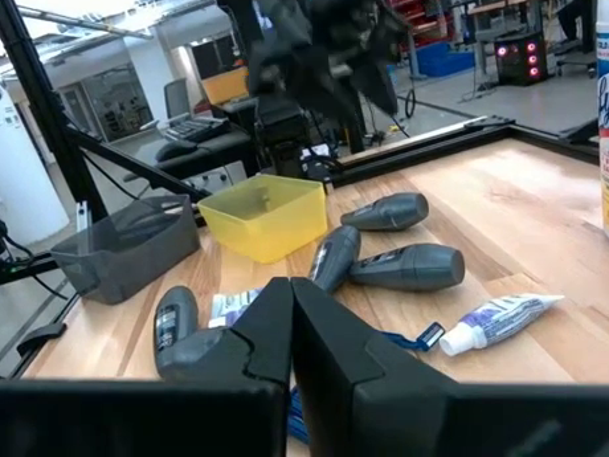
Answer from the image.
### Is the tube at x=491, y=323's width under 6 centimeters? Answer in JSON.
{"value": true}

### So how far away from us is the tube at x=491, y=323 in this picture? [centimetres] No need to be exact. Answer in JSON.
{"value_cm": 31}

